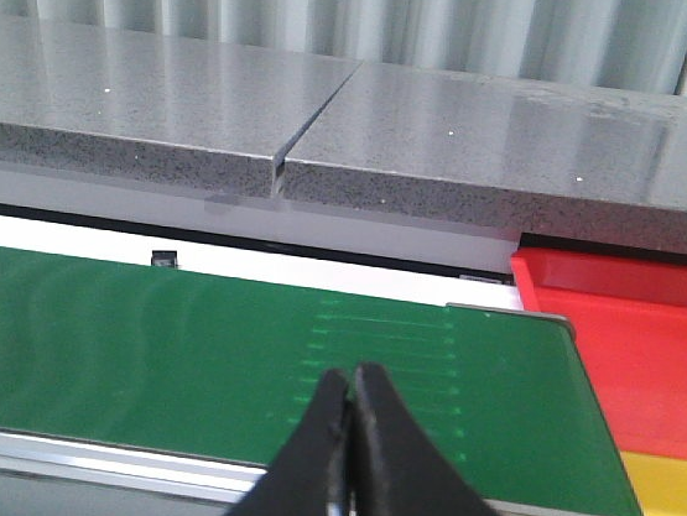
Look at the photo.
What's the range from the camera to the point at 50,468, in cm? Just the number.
26.1
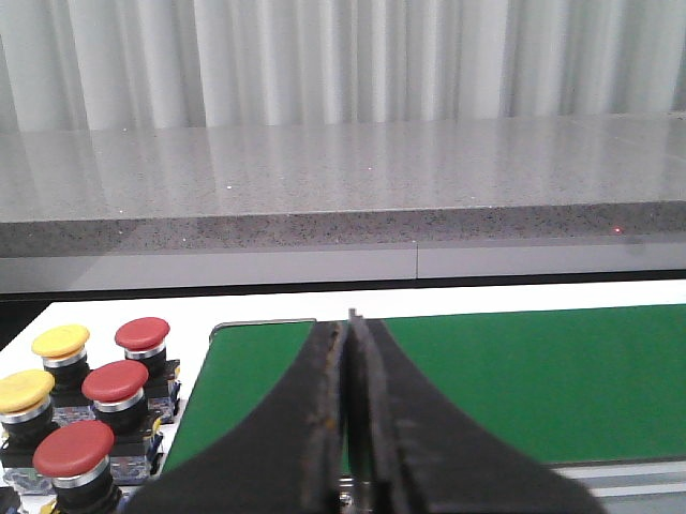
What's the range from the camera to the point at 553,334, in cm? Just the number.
37.5
